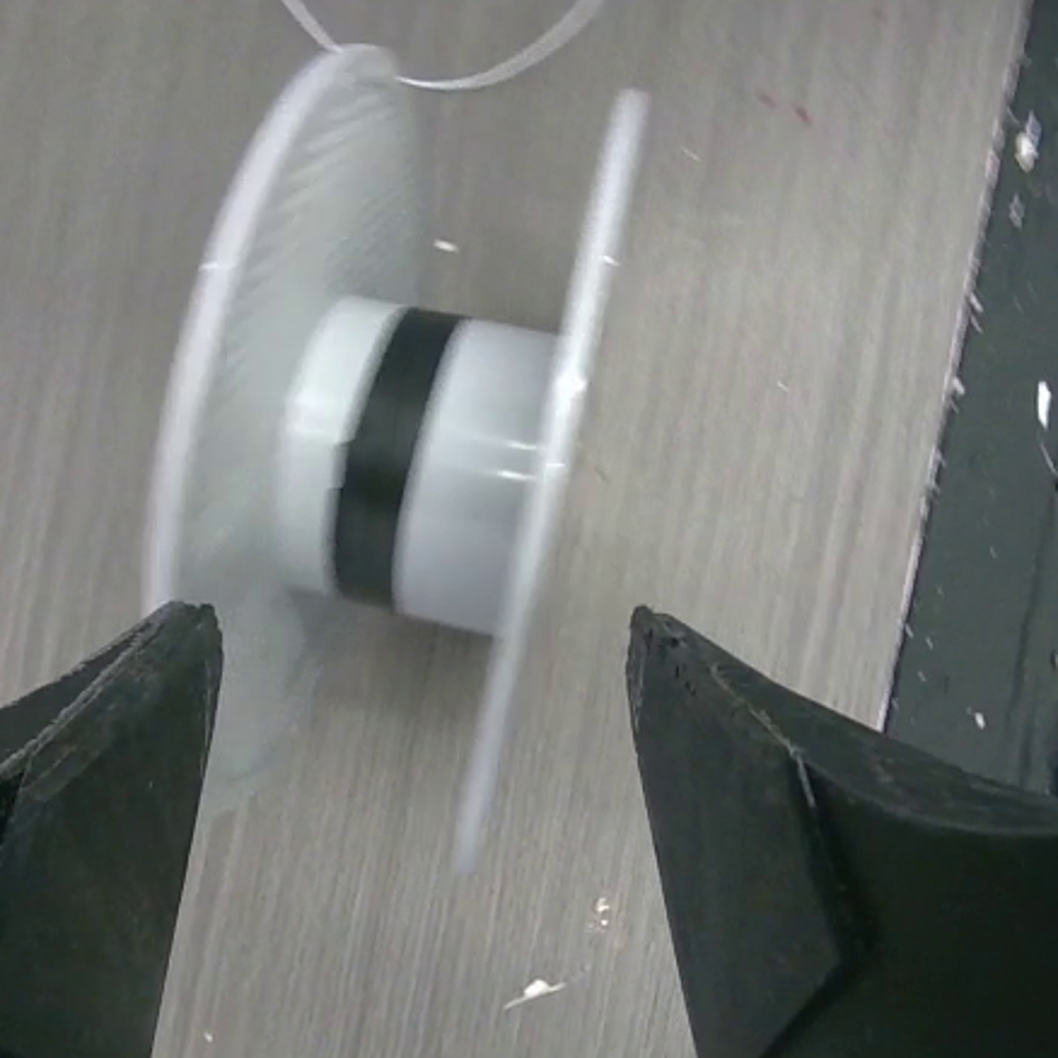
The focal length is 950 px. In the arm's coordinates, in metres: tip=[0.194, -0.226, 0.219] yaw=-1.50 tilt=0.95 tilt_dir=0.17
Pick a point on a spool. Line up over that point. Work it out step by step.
Spool: at (368, 448)
Spot straight below the gripper: (471, 611)
Offset right in the image ~ -0.022 m
Offset up in the image ~ 0.039 m
Image right, in the arm's axes = (cos(yaw), sin(yaw)) = (cos(-1.50), sin(-1.50)) = (0.071, -0.997)
Image up, in the arm's axes = (-sin(yaw), cos(yaw)) = (0.997, 0.071)
Move = offset right * image right + offset up * image up = -0.022 * (0.071, -0.997) + 0.039 * (0.997, 0.071) = (0.037, 0.025) m
New position = tip + move = (0.194, -0.226) + (0.037, 0.025) = (0.231, -0.201) m
Distance to move = sqrt(0.037**2 + 0.025**2) = 0.045 m
Lined up before moving (within 0.02 m)? 0.045 >= 0.02, so no
